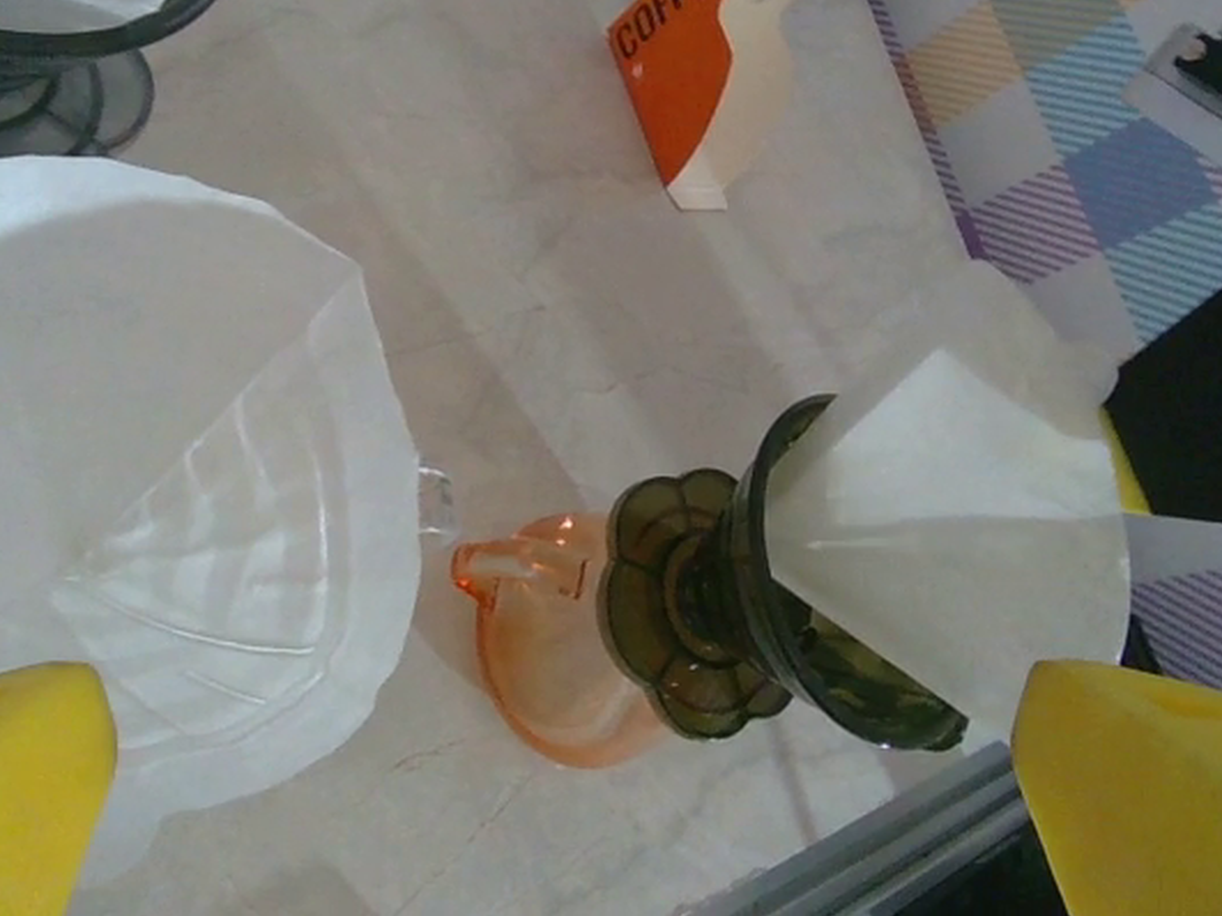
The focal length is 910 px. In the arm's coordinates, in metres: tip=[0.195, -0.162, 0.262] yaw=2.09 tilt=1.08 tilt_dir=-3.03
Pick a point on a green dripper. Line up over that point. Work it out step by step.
Green dripper: at (753, 597)
Where the gripper would land: (314, 759)
Gap right in the image ≈ 0.133 m
Gap up in the image ≈ 0.049 m
Image right, in the arm's axes = (cos(yaw), sin(yaw)) = (cos(2.09), sin(2.09)) = (-0.496, 0.868)
Image up, in the arm's axes = (-sin(yaw), cos(yaw)) = (-0.868, -0.496)
Move = gap right · image right + gap up · image up = 0.133 · (-0.496, 0.868) + 0.049 · (-0.868, -0.496) = (-0.108, 0.091) m
Target = tip + move = (0.195, -0.162) + (-0.108, 0.091) = (0.087, -0.071) m
Length of the move = √((-0.108)² + 0.091²) = 0.141 m
Already lined up (within 0.02 m)? 0.141 ≥ 0.02, so no
